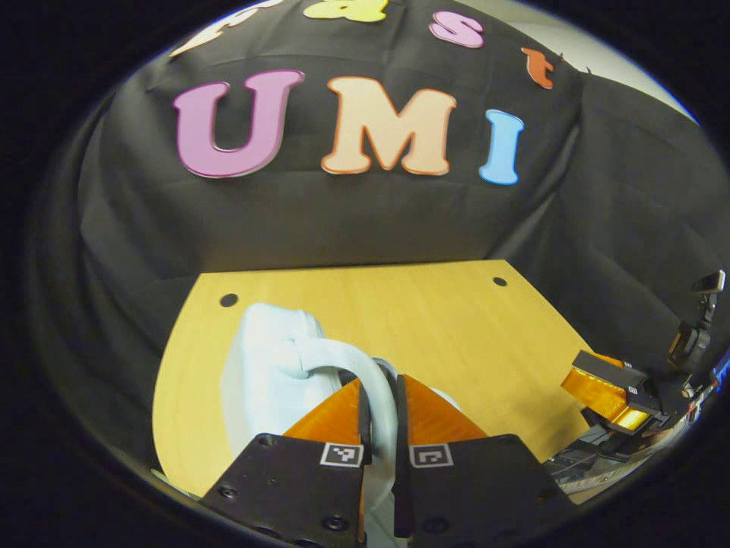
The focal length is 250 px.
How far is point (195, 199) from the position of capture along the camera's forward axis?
0.47 m

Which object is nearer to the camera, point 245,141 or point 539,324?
point 245,141

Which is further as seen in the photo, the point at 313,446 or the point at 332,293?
the point at 332,293

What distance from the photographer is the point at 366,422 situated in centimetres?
8.6

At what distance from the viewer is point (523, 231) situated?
2.593ft

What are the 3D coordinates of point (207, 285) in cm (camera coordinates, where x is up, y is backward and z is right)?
(-3.4, -61.2, -47.0)

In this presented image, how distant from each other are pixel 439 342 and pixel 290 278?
44.1 cm

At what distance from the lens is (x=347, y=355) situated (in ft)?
0.43

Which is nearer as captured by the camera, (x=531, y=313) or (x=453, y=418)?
(x=453, y=418)

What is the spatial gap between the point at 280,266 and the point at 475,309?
563 mm

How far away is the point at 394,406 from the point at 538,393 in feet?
1.61

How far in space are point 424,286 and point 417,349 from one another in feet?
0.81

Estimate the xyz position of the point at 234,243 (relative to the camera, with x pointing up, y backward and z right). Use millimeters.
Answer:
(93, -592, -357)

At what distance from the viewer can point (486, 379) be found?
0.41m

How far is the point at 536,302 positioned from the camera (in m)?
0.63

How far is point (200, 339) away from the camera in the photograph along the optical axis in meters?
0.45

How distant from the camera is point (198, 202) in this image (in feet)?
1.57
